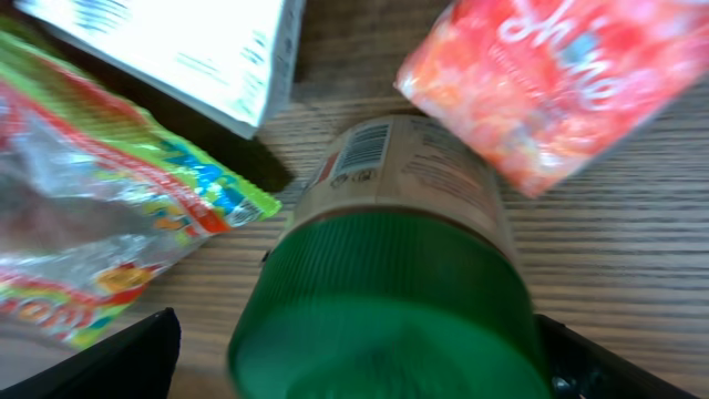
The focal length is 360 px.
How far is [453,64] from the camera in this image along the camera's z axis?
0.087 m

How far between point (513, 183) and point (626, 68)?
36 mm

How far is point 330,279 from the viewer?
0.062m

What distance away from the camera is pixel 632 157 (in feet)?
0.394

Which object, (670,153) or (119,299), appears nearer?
(670,153)

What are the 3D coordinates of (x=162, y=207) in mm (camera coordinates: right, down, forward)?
(-76, 4, 143)

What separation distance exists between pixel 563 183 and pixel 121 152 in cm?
16.2

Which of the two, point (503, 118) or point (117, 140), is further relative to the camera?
point (117, 140)

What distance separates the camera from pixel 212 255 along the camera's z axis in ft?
0.609

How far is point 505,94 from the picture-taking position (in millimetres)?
87

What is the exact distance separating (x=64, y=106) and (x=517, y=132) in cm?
14.4

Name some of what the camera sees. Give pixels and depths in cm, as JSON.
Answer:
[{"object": "green-lid jar", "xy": [410, 177], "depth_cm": 8.3}]

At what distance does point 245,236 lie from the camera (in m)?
0.174

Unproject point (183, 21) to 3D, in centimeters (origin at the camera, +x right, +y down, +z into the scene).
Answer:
(-4.6, -4.8, 9.7)

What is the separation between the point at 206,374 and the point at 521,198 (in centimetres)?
24.2

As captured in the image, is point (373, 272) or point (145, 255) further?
point (145, 255)

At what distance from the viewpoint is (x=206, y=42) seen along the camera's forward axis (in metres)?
0.099

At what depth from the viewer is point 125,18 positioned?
100 millimetres
